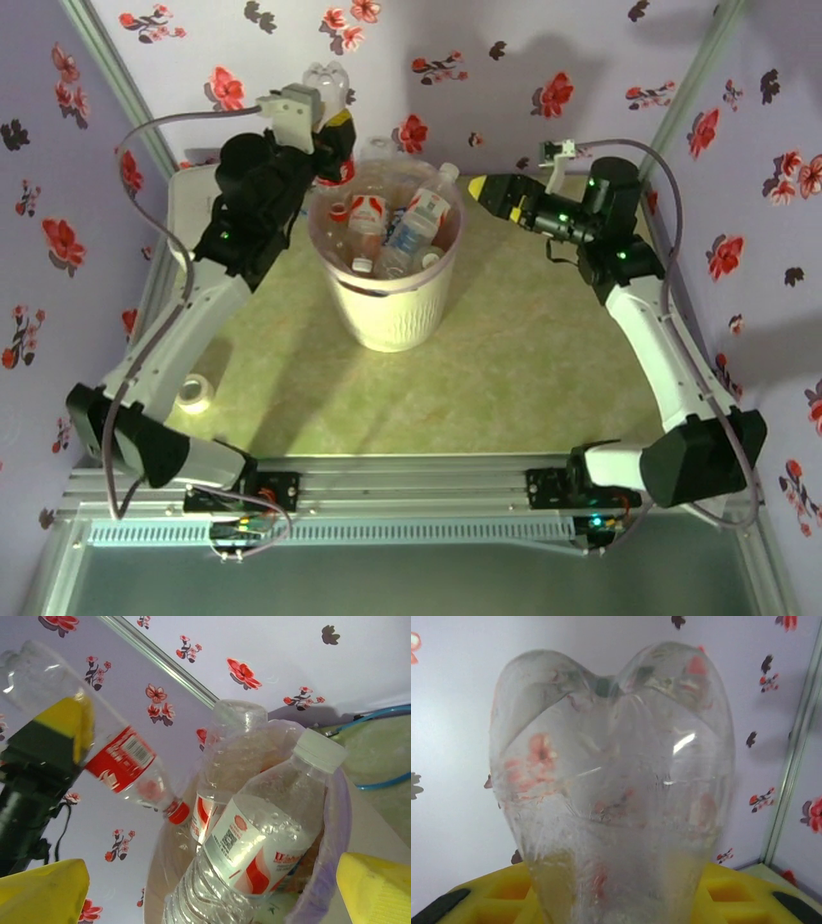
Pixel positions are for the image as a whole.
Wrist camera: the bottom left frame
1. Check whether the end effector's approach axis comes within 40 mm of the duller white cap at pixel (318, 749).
no
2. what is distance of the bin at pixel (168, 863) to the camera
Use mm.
The camera sees the bin at pixel (168, 863) at a depth of 326 mm.
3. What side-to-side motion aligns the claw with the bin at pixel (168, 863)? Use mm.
Lining my fingers up with the bin at pixel (168, 863) takes a sideways move of 52 mm to the left.
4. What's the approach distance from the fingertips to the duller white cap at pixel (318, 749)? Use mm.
The approach-axis offset between the TCP and the duller white cap at pixel (318, 749) is 82 mm.
